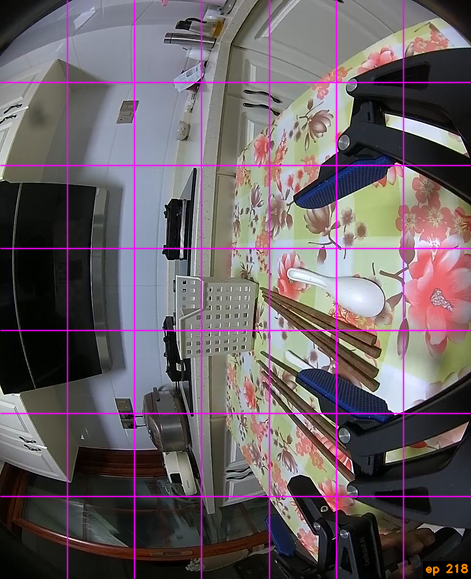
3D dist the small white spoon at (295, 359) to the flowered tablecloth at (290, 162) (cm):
30.1
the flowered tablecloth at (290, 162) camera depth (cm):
30.6
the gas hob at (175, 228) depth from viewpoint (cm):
71.3
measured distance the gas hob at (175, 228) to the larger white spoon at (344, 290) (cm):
63.6
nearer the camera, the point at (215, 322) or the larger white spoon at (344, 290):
larger white spoon at (344, 290)
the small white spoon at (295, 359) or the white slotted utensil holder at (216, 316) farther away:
white slotted utensil holder
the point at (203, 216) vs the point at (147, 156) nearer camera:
point at (203, 216)
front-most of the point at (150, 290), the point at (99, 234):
point at (99, 234)
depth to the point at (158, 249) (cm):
105.4
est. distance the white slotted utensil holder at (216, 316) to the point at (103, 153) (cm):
110.5
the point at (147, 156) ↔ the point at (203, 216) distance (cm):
77.3
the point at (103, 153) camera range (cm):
85.1
